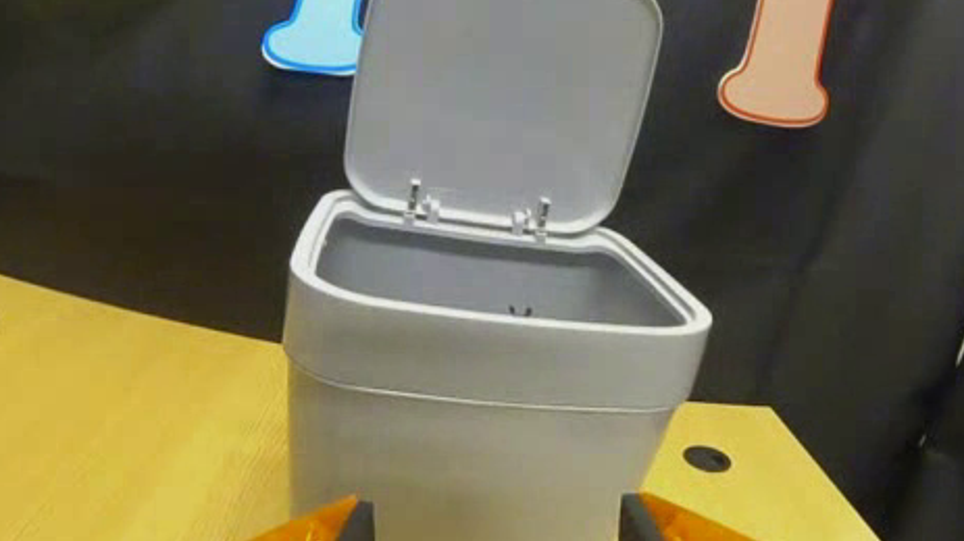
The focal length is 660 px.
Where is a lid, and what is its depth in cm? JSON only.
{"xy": [502, 82], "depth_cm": 40.4}
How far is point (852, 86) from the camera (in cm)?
68.1
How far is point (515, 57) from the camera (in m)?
0.398
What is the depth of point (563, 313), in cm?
46.7
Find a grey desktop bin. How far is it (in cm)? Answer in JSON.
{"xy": [494, 336], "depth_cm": 27.0}
